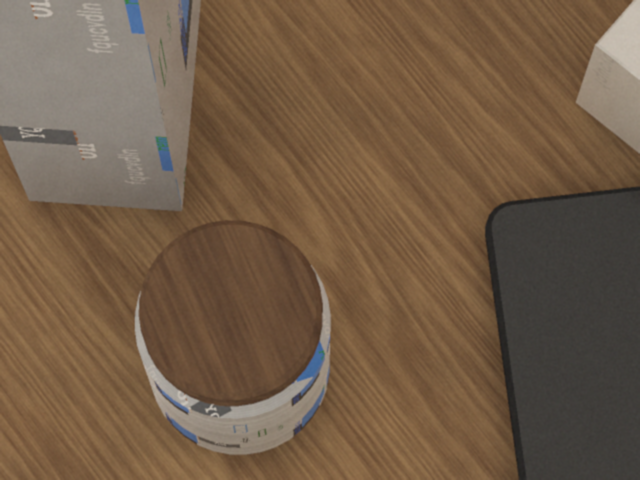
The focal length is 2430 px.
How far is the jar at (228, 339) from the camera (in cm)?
76.8
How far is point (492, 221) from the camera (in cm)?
84.3
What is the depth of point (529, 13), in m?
0.871
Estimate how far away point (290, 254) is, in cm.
75.1
